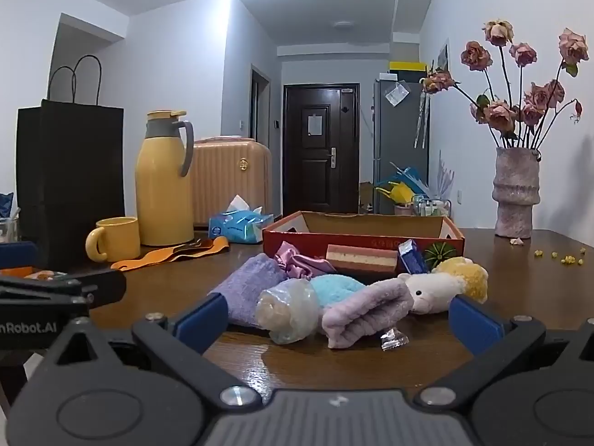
Given the light blue plush and the lavender cloth @ (375, 308), return the one farther from the camera. Reply in plain English.
Answer:
It's the light blue plush.
So how long's the lavender cloth @ (375, 308)? In millimeters, please. A rough figure will do. Reply in plain English.
Answer:
Looks like 96 mm.
